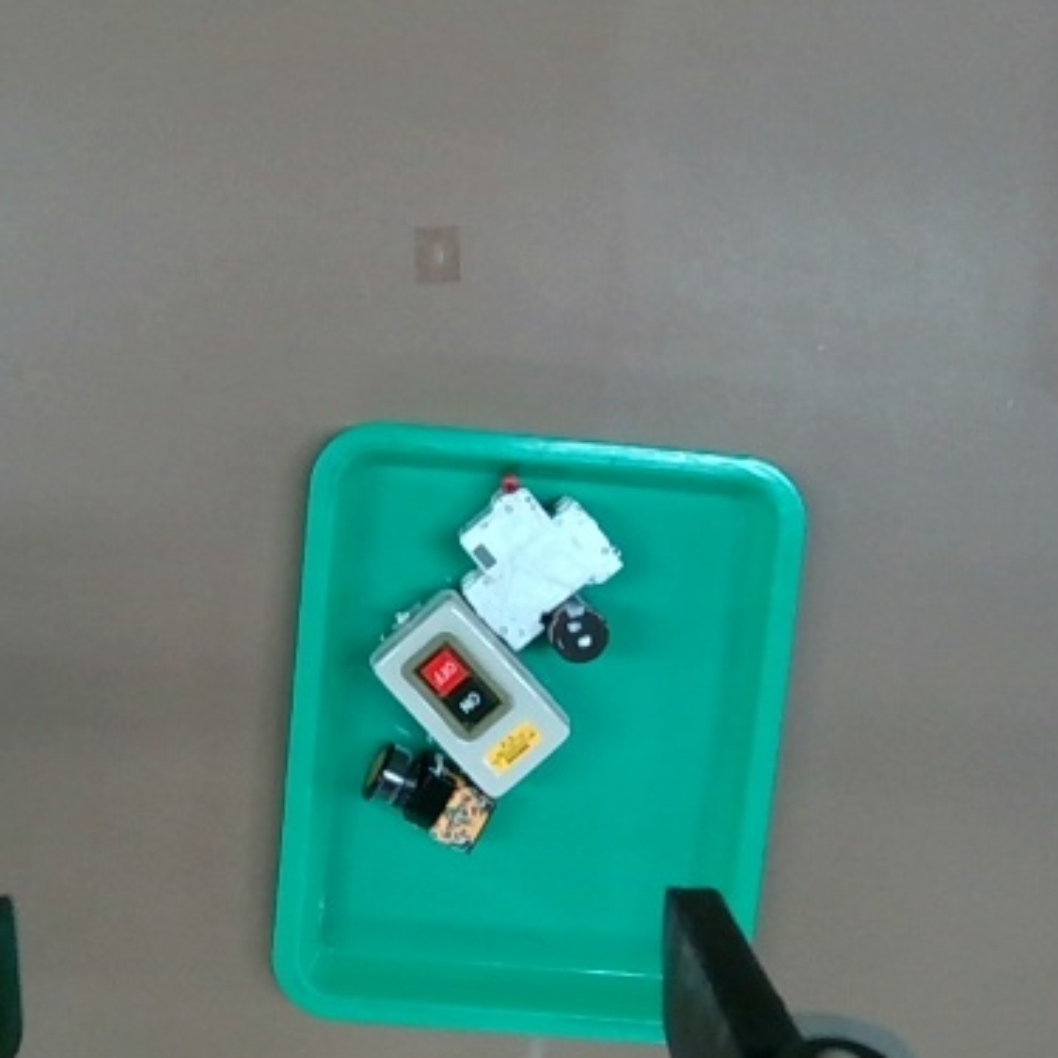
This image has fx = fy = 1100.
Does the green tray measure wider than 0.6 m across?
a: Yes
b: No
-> b
